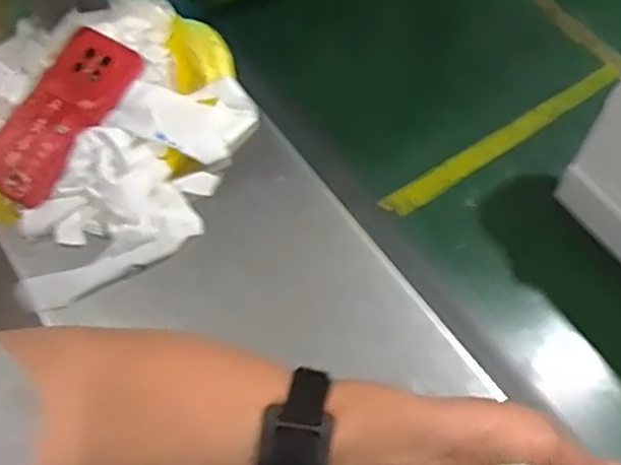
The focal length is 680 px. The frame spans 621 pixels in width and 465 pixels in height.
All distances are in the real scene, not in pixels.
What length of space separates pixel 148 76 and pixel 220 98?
70 mm

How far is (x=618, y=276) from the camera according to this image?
2.025ft

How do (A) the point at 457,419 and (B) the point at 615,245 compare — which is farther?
(B) the point at 615,245

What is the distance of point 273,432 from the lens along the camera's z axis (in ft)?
1.109

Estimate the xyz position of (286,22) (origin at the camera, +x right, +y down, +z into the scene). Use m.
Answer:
(-0.029, -0.252, 0.818)

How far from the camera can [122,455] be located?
0.319 metres

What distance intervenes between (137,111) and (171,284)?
0.569 feet

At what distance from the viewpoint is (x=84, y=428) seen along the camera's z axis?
306 mm

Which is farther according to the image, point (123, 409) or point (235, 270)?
point (235, 270)

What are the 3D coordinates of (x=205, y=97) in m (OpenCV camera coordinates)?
(-0.102, -0.132, 0.669)

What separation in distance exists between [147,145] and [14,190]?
4.78 inches

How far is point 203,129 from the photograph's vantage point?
0.662 meters

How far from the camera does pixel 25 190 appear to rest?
610 mm

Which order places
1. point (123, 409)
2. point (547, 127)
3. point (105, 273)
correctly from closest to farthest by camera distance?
point (123, 409), point (105, 273), point (547, 127)

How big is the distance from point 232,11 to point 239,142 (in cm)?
22.0

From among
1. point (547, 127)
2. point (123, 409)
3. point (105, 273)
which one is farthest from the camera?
point (547, 127)

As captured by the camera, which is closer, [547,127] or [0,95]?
[0,95]

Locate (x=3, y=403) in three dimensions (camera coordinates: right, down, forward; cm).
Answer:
(-11.8, 6.6, 26.6)

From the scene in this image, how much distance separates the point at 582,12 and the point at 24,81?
3.114 feet

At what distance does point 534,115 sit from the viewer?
719mm

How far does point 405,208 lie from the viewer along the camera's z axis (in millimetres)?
654

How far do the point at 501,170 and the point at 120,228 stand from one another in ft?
1.216

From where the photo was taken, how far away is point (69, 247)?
0.606 metres
